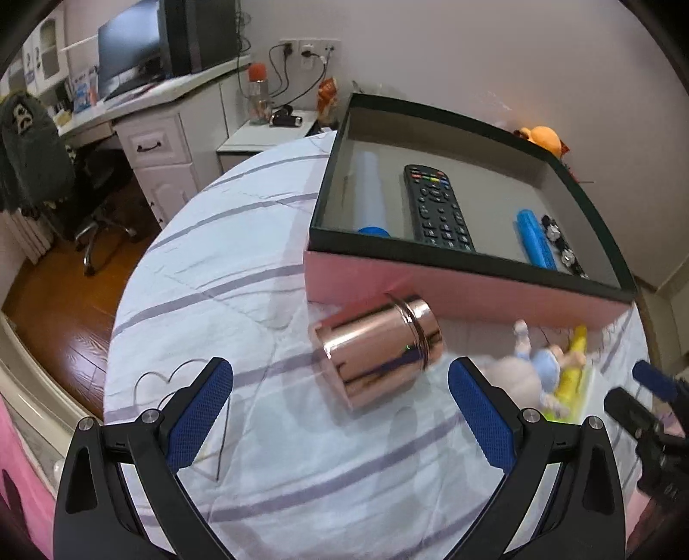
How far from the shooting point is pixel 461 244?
6.59 inches

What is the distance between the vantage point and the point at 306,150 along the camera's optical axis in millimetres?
257

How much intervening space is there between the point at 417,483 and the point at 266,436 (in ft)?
0.264

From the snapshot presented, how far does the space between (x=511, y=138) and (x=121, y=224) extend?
5.138 ft

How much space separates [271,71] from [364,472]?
4.038 feet

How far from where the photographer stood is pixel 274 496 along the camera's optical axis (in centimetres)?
9.5

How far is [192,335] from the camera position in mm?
137

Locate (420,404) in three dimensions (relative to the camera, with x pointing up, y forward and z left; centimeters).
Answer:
(-6.5, 12.8, -4.4)

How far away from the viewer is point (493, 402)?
0.072 meters

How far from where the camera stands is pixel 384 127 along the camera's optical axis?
0.865 feet

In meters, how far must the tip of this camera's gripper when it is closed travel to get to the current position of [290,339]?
0.030

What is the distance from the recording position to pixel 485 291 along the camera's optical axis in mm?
132

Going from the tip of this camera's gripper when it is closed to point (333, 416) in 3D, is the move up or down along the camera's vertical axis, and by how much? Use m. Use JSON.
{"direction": "down", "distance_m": 0.032}

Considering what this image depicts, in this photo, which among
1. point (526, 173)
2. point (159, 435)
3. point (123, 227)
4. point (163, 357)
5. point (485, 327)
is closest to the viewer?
point (159, 435)

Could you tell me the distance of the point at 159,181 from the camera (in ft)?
2.370

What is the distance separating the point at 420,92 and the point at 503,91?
1.176 feet

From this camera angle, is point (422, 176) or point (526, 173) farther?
point (526, 173)

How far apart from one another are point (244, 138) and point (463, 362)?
3.269 ft

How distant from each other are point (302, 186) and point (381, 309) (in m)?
0.150

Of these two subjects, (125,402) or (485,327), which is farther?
(485,327)

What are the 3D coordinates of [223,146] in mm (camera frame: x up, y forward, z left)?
(490, 797, 409)

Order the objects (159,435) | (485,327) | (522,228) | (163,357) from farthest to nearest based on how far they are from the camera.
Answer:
(522,228), (485,327), (163,357), (159,435)

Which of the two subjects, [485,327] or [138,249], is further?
[138,249]

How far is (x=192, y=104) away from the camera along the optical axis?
0.569m

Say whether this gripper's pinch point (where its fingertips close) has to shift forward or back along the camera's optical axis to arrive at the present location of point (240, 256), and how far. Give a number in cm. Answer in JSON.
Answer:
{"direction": "forward", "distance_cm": 4.2}

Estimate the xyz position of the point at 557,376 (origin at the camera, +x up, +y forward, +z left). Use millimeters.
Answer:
(-57, 113, -134)

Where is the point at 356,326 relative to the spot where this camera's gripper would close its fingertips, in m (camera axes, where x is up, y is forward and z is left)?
(0.017, -0.021, -0.008)
